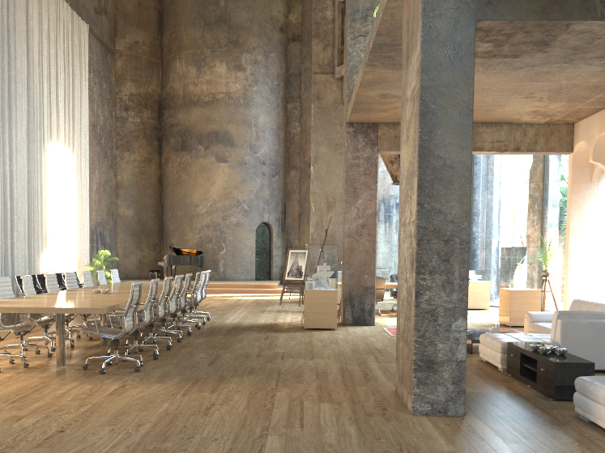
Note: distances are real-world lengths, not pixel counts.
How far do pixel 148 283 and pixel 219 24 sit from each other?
52.8ft

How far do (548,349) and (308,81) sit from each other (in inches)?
890

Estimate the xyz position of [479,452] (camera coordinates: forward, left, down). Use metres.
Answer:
(4.77, -1.21, 1.55)

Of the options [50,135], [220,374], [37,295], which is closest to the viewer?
[220,374]

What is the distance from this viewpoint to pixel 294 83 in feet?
96.1

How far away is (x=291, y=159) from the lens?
95.7 feet

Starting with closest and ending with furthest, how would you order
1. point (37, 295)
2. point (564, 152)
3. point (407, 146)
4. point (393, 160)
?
point (407, 146), point (37, 295), point (564, 152), point (393, 160)

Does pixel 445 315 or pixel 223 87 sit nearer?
pixel 445 315

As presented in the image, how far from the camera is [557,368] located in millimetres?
6576

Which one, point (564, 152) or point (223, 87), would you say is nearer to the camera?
point (564, 152)

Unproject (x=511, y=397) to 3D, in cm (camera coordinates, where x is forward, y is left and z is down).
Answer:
(672, -200, 164)

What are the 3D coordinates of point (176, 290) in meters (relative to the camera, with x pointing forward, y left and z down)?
(10.87, 1.93, 0.98)

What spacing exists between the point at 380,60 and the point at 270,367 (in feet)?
13.7

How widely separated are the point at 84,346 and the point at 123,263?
17802mm

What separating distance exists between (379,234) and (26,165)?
532 inches

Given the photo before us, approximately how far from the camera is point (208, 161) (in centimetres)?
2722

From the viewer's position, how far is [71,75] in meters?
21.8

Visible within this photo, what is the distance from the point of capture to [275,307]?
17993 millimetres

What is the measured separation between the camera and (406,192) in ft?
21.5

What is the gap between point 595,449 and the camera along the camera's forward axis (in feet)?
16.1

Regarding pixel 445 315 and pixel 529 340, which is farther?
pixel 529 340

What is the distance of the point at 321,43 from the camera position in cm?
2093

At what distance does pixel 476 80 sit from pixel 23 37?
41.0 ft
